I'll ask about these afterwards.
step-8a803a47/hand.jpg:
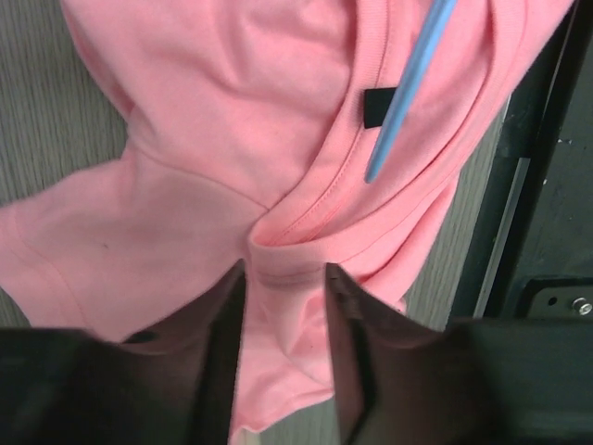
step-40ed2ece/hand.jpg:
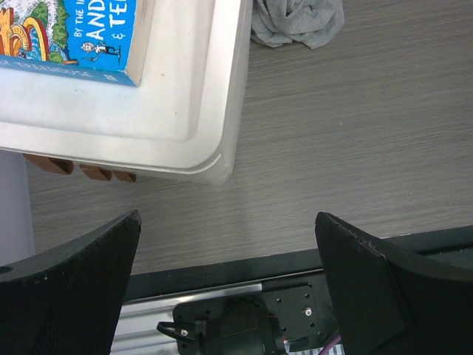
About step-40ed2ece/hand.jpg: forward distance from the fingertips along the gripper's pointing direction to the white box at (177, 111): 6.6 cm.
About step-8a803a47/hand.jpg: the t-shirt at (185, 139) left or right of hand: Left.
